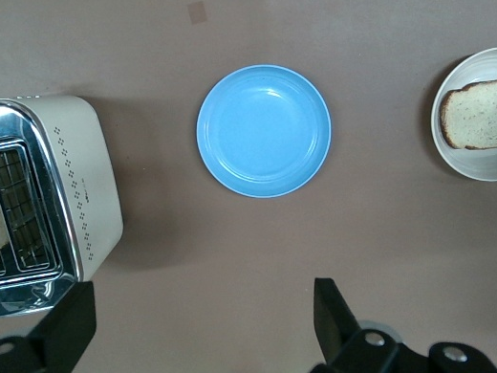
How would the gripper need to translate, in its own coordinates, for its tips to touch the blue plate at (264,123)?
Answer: Relative to the jaws and in their own frame, the blue plate is 6.1 centimetres right, 6.3 centimetres up and 40.7 centimetres forward.
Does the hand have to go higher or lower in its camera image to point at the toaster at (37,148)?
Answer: Per the wrist feed, pointing the jaws at the toaster needs a move up.
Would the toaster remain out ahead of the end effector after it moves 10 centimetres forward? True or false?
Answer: True.
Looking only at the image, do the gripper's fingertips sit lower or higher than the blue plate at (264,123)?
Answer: The gripper's fingertips are lower in the image.
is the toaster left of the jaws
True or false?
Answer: True.
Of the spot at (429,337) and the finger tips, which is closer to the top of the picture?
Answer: The finger tips are closer to the top edge than the spot at (429,337).
